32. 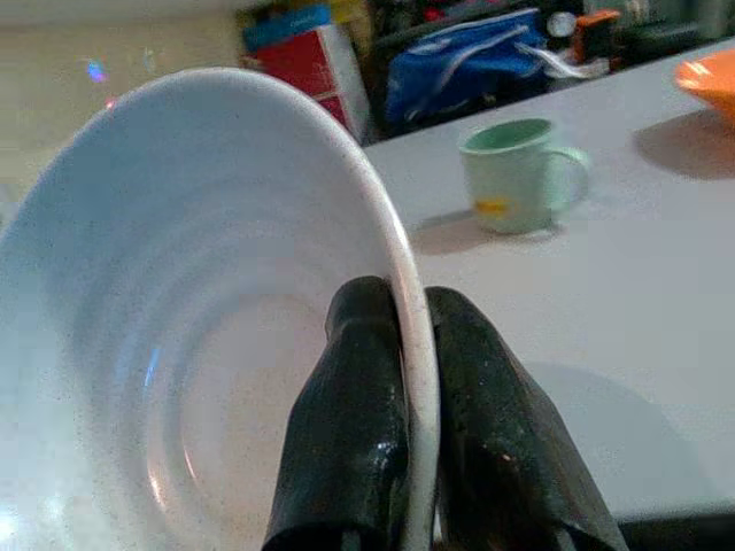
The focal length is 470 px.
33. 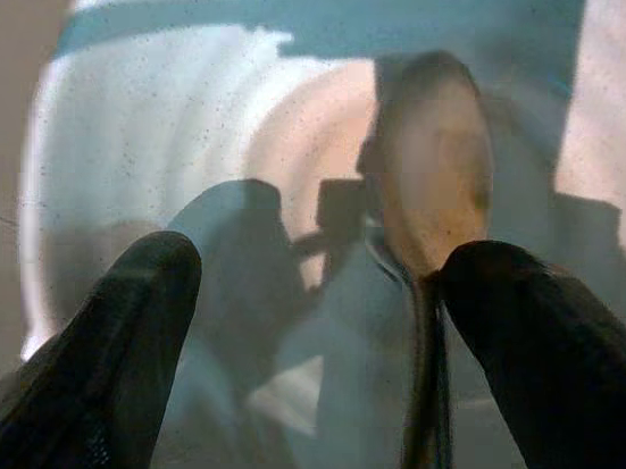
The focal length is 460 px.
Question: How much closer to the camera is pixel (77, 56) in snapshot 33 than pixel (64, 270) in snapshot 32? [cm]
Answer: 2.8 centimetres

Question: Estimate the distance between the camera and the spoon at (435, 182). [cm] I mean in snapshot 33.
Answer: 11.1 centimetres

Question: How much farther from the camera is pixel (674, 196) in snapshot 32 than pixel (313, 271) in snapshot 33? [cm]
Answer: 24.2 centimetres

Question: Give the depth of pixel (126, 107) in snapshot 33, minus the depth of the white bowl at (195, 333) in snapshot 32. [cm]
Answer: -2.2 centimetres

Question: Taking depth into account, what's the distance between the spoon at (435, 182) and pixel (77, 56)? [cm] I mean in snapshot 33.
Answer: 9.6 centimetres

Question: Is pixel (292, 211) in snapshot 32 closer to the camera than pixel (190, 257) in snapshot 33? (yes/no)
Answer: No

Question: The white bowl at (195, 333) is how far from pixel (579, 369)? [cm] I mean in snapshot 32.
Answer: 20.8 centimetres

